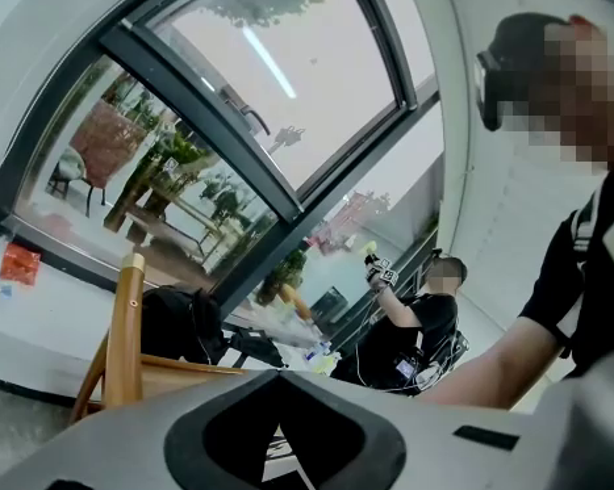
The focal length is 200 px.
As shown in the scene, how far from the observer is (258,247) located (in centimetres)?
82.7

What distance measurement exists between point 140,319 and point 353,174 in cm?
86.1

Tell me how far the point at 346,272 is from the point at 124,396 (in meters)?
1.63

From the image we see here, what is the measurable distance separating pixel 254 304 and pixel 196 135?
3.059 ft

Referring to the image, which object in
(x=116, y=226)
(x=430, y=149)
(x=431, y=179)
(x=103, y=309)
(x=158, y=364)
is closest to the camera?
(x=158, y=364)

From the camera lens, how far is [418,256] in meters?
2.19

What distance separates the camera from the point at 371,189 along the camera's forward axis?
1167mm

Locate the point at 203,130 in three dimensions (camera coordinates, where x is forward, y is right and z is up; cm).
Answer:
(46.8, -26.7, 32.2)

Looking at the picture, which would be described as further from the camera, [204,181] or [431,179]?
[431,179]

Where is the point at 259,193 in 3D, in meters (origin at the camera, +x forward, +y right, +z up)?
(0.682, -0.161, 0.183)

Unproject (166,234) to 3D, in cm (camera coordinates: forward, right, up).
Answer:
(62.3, -51.1, 5.3)

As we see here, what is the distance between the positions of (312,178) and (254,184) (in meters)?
0.28

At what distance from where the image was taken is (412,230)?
2.02 meters

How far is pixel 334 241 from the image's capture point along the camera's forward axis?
128.7 cm

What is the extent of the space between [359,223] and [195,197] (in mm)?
1025

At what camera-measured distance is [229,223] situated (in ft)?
2.47

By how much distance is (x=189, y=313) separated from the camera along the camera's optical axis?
0.60 metres

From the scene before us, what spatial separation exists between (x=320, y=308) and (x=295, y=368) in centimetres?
65.6

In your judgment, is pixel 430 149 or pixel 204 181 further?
pixel 430 149

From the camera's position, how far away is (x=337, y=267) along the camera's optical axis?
1501 mm

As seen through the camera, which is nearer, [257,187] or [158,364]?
[158,364]

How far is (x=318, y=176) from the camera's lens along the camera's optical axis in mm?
823

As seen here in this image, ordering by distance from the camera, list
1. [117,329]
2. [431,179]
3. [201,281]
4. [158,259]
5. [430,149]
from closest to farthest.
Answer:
[117,329]
[158,259]
[201,281]
[430,149]
[431,179]
